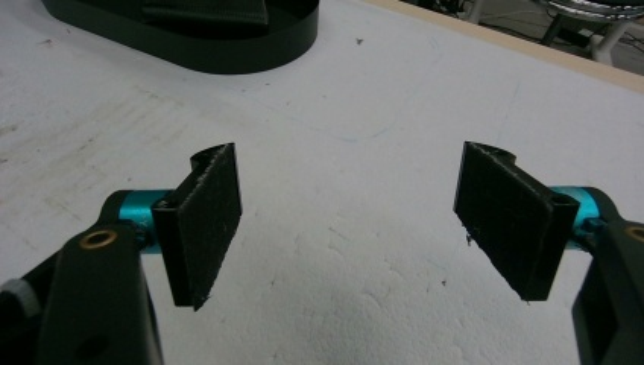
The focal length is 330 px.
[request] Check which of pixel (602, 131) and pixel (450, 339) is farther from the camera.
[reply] Pixel (602, 131).
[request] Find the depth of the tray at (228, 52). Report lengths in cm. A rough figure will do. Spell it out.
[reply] Twenty-five centimetres.
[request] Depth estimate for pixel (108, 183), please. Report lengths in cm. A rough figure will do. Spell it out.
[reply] Nineteen centimetres.
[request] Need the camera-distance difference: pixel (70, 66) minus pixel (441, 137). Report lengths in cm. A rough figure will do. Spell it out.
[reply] Four centimetres.
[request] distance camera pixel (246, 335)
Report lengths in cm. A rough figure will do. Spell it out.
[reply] Fifteen centimetres.
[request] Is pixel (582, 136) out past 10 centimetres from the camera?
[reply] Yes.
